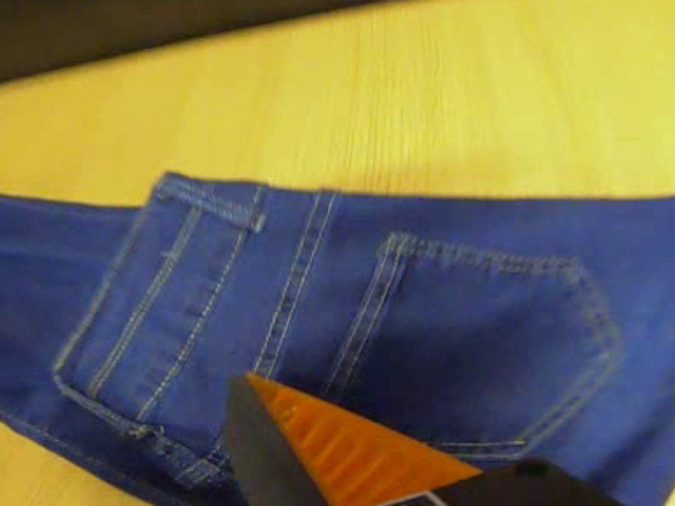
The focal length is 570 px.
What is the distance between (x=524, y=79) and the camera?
13.96 inches

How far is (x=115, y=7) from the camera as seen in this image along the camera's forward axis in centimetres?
37.4

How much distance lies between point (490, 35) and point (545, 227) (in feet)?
0.602

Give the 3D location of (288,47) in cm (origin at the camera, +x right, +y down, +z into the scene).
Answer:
(-3.2, -18.8, 43.4)

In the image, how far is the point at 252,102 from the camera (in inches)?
16.56

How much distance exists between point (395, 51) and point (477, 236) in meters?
0.193

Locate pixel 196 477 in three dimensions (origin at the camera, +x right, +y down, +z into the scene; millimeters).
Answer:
(-59, 133, 267)

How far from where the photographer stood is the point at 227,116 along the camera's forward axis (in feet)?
1.390

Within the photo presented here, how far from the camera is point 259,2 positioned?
0.377 metres

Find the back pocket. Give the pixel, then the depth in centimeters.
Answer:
(487, 341), 26.2 centimeters

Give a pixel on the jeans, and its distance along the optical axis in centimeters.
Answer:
[330,323], 28.2 centimeters

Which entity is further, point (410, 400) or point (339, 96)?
point (339, 96)

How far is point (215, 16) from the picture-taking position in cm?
39.1

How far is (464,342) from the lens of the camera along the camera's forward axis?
0.870 feet

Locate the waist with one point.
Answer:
[173, 288]

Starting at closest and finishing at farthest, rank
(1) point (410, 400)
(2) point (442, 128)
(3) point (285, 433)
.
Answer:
(3) point (285, 433) → (1) point (410, 400) → (2) point (442, 128)

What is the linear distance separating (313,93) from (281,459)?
0.340 m

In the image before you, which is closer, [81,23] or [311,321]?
[311,321]

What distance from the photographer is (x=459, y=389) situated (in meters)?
0.254

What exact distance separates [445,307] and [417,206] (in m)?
0.065
